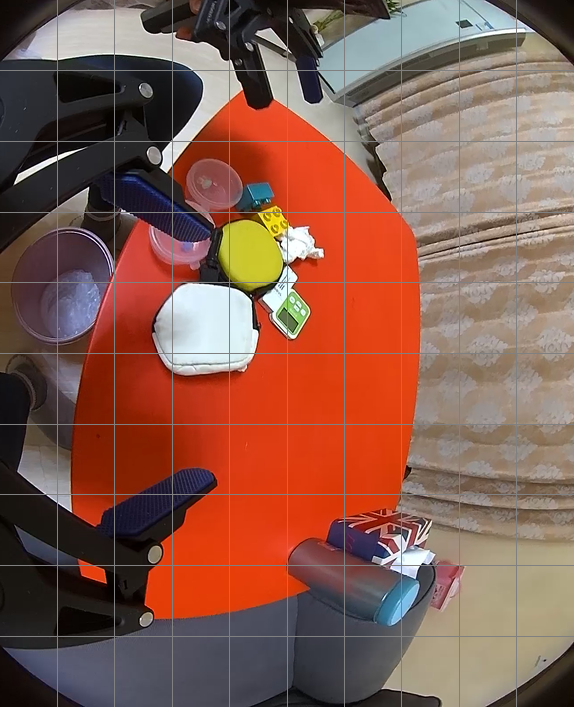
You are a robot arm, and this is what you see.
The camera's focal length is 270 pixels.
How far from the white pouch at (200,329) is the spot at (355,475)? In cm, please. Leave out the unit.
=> 31
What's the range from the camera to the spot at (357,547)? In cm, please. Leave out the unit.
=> 28
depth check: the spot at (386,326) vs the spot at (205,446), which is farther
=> spot at (386,326)
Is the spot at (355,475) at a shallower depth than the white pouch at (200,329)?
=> No.
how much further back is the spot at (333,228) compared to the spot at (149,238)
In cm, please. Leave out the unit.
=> 17
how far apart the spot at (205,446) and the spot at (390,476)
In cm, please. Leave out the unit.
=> 36
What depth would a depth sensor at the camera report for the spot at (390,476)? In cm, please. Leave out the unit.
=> 43
